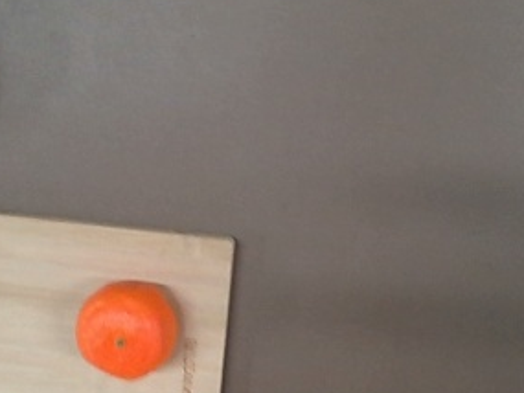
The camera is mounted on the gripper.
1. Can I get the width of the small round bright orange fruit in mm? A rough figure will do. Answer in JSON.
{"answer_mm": 75}
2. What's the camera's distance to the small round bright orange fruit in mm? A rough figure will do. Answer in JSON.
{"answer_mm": 519}
